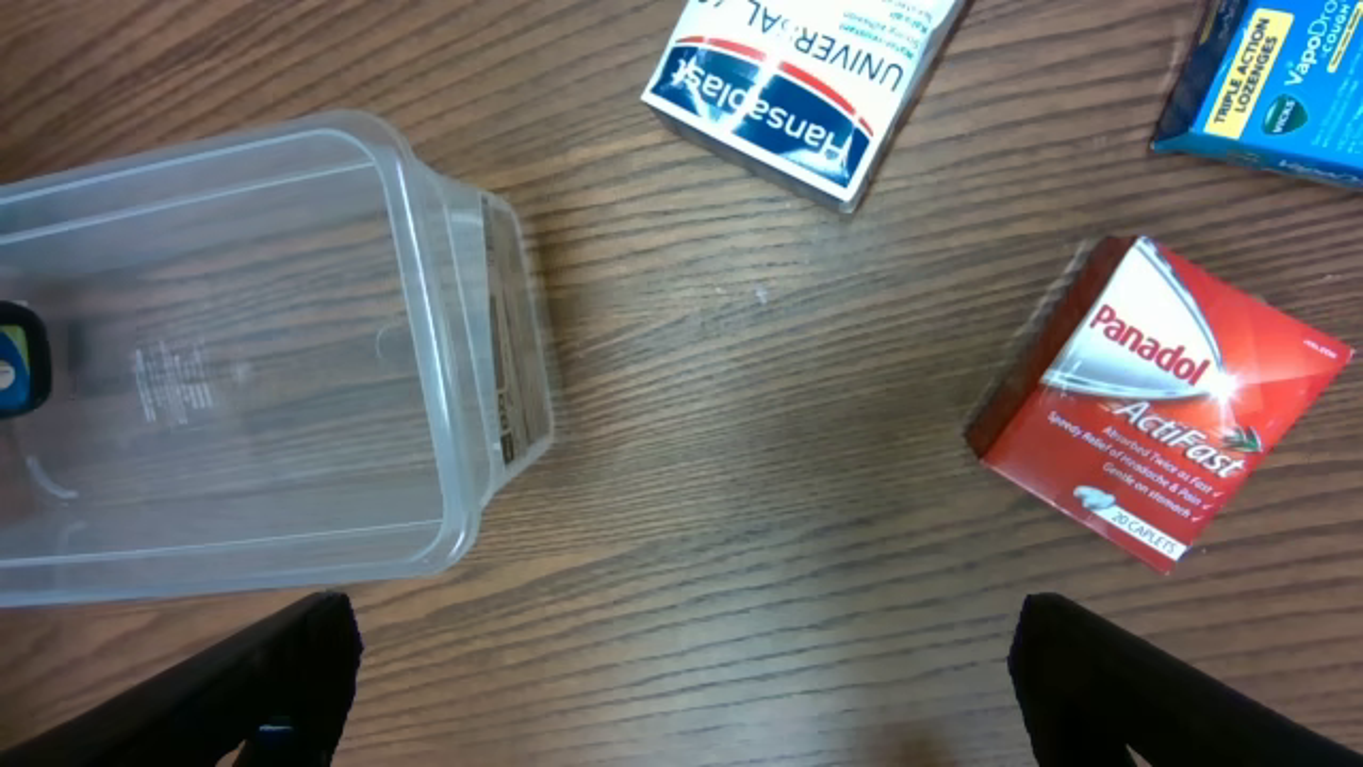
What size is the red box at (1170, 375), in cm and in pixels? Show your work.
Actual span ≈ 8.5 cm
Edge pixels: (1071, 516), (1232, 288)
Apparent span = √((1232 − 1071)² + (516 − 288)²) = 279 px
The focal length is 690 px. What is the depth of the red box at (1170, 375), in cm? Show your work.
Depth = focal length × actual span / apparent span = 690 × 8.5 / 279 = 21.0 cm
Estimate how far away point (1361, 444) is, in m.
0.234
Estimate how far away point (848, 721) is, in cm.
28.6
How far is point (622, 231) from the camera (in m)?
0.276
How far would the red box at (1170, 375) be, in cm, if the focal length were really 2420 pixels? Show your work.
Depth = focal length × actual span / apparent span = 2420 × 8.5 / 279 = 73.7 cm
